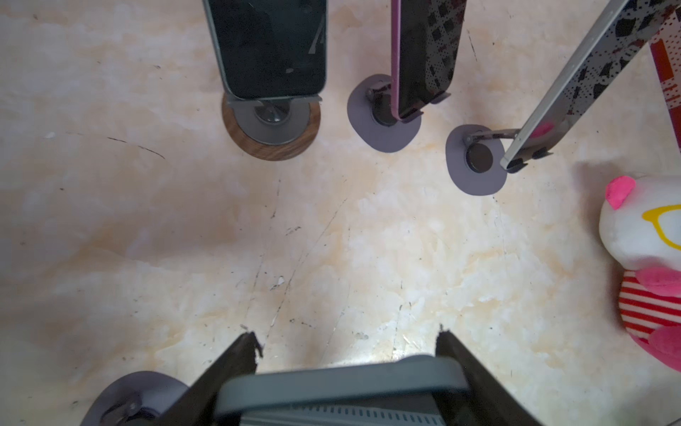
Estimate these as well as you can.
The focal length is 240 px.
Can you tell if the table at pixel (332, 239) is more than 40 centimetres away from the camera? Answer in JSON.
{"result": false}
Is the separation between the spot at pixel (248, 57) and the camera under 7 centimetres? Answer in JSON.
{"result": false}
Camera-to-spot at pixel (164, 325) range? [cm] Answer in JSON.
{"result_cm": 19.8}
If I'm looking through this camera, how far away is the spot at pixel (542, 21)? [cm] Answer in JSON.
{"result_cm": 34.6}
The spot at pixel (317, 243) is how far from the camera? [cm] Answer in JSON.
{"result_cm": 23.4}
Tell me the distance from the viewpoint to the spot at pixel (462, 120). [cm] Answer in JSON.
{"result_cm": 29.2}
